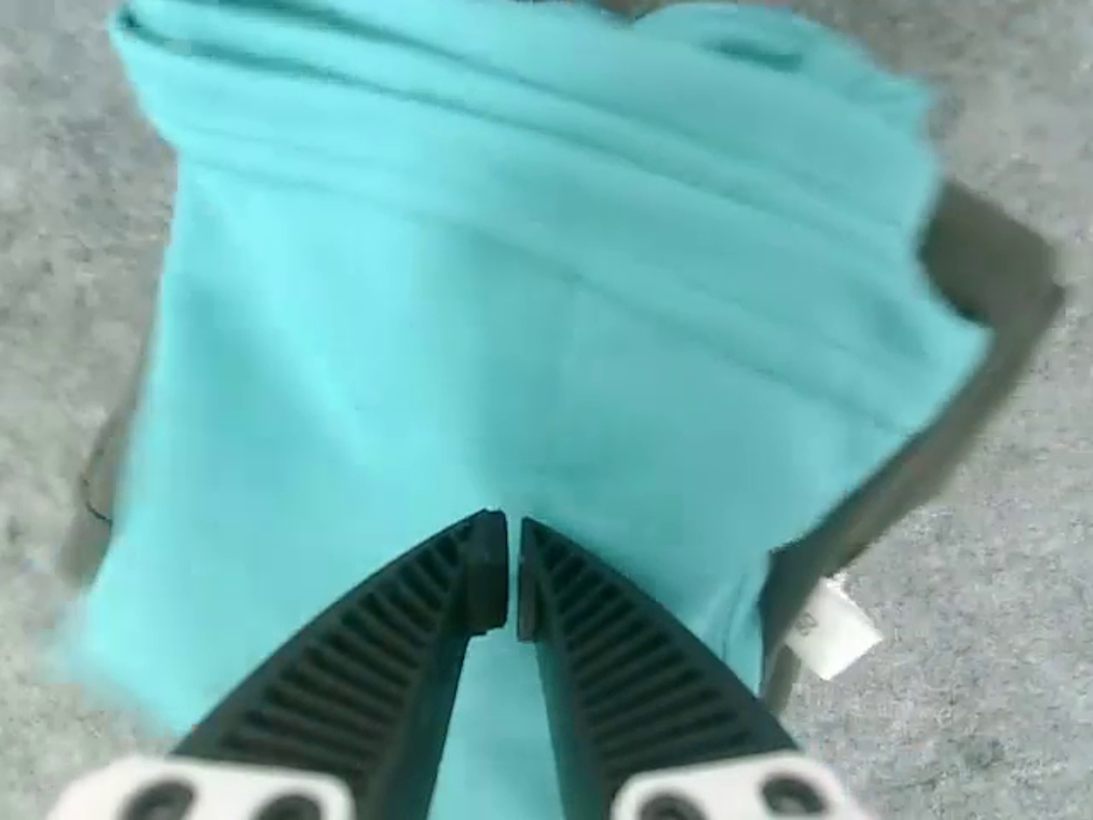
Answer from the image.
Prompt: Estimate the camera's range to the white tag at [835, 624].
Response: Around 140mm

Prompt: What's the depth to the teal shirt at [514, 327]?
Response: Around 140mm

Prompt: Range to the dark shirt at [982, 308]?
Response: Around 135mm

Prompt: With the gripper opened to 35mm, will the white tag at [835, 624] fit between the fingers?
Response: Yep

